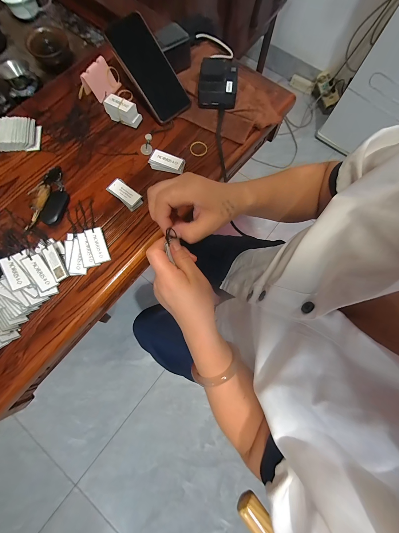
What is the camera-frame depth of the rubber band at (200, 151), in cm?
40.1
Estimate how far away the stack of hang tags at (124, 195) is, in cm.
37.0
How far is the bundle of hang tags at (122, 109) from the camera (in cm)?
40.5
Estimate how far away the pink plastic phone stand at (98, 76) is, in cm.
42.2
